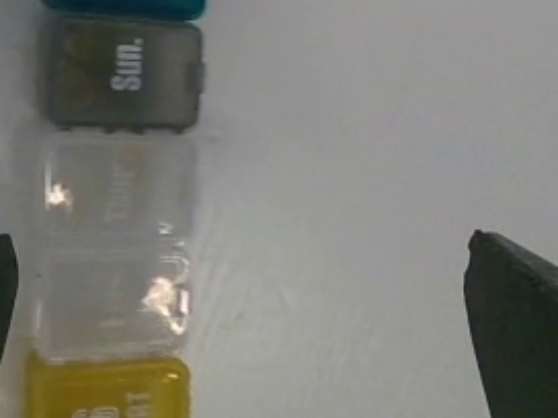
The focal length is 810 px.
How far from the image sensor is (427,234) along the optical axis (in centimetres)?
27.1

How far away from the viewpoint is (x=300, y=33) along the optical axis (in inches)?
9.39

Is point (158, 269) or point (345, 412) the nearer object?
point (158, 269)

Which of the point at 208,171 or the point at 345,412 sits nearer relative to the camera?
the point at 208,171

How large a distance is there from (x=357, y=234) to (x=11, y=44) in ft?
0.395

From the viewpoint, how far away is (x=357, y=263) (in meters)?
0.260

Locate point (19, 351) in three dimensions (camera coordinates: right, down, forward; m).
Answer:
(-0.068, 0.037, 0.211)

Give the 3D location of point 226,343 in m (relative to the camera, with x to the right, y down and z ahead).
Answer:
(-0.016, 0.040, 0.242)

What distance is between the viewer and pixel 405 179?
0.263 meters

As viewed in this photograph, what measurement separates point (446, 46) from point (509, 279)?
154mm

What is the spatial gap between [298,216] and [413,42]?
68mm

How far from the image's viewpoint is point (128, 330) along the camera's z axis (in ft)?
0.697

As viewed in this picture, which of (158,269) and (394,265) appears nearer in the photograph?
(158,269)

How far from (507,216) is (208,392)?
0.399 feet

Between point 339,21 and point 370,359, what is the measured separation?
109 mm

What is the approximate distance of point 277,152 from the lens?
0.241 m

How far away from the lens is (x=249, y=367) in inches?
9.73

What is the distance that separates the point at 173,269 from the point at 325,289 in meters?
0.054

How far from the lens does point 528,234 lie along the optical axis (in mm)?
291

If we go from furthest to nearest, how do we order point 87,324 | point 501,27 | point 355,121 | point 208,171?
point 501,27
point 355,121
point 208,171
point 87,324

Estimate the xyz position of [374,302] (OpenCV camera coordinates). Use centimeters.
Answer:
(3.0, 3.0, 26.5)

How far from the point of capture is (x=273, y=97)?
238 millimetres

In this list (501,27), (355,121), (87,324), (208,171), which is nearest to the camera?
(87,324)
